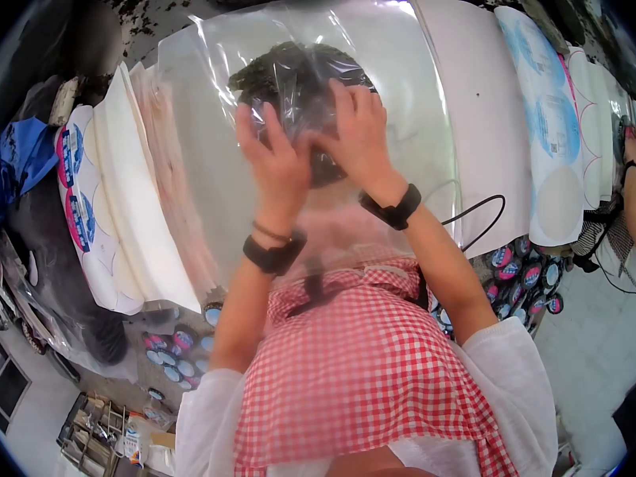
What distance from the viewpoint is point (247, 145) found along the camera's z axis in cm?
24.6

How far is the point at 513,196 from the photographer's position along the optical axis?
1.164ft

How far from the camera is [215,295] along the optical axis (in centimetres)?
42.4

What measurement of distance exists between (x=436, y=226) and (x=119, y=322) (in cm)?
81.6

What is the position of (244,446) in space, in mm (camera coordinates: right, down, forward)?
(-60, 171, 140)

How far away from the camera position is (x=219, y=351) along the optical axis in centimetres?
28.6

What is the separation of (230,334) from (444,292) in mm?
286

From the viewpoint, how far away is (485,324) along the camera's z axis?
0.241 metres

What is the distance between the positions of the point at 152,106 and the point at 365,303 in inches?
16.12

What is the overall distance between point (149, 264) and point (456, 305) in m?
0.519

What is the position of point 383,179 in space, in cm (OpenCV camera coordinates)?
(7.6, -6.9, 27.2)

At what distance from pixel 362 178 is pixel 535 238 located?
432 mm

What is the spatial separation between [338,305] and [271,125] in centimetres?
20.7

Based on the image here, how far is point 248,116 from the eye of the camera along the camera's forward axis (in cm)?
24.2

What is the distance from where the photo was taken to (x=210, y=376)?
9.31 inches

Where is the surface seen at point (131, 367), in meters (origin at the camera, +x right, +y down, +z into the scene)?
(-0.558, 0.383, 0.495)

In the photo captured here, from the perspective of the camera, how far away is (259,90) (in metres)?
0.250

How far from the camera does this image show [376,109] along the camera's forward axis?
0.861 ft
